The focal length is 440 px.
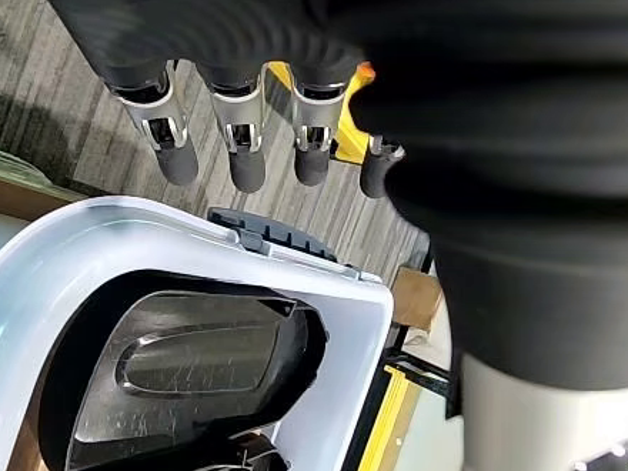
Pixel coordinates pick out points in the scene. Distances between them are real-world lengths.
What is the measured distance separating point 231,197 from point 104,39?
0.802 meters

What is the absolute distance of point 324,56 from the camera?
0.100m

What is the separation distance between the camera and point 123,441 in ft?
0.819

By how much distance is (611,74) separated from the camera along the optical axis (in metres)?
0.048

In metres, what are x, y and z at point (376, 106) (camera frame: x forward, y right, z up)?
(0.066, 0.008, 0.018)

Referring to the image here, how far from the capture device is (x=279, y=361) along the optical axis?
0.398 m

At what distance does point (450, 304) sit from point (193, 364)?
0.861 ft

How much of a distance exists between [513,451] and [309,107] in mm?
115

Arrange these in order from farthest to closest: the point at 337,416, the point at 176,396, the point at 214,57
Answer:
the point at 337,416 > the point at 176,396 > the point at 214,57

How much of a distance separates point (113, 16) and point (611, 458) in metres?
0.109

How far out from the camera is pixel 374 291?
0.410 metres

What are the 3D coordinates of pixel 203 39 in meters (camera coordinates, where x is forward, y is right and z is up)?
(0.088, -0.021, 0.037)

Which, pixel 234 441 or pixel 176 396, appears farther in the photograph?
pixel 234 441

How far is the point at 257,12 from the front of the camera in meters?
0.078

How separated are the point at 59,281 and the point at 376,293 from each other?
309 mm

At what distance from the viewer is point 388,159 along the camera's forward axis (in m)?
0.155

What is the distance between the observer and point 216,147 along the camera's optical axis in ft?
2.685

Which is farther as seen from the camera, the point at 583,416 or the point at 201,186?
the point at 201,186

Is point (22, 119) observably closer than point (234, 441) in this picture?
No

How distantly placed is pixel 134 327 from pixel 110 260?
11.2 centimetres

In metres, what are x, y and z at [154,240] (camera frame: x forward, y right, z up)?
(0.170, -0.062, -0.002)

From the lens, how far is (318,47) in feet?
0.308

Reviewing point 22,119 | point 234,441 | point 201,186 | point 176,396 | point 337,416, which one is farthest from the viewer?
point 201,186
